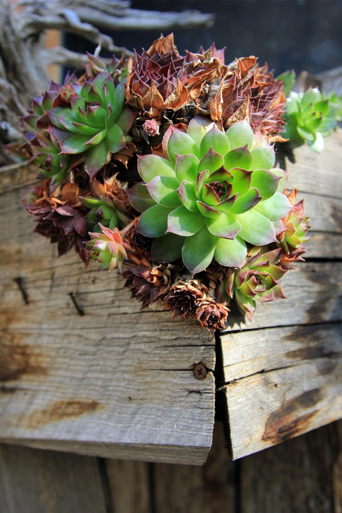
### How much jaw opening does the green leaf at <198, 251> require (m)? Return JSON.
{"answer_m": 0.016}

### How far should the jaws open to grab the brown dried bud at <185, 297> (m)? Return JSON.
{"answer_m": 0.023}

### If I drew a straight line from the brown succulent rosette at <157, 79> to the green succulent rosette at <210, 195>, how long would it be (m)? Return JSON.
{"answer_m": 0.076}

